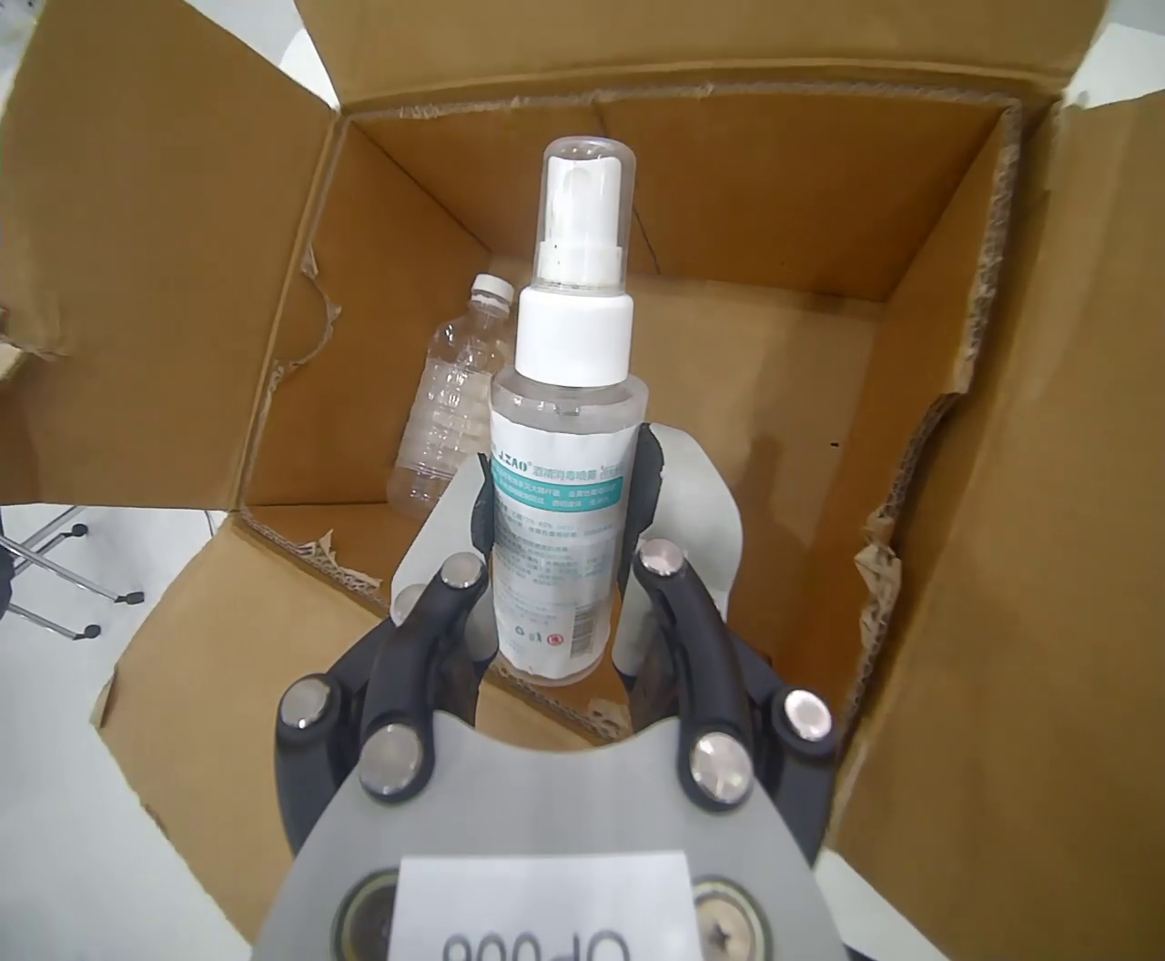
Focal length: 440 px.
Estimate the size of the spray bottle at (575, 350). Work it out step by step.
Physical size ≈ 13.9 cm
Edges: (523, 676), (610, 140)
Apparent size = √((610 - 523)² + (676 - 140)²) = 543 px
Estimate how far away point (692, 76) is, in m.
0.145
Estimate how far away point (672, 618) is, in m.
0.077
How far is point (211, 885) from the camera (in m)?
0.146
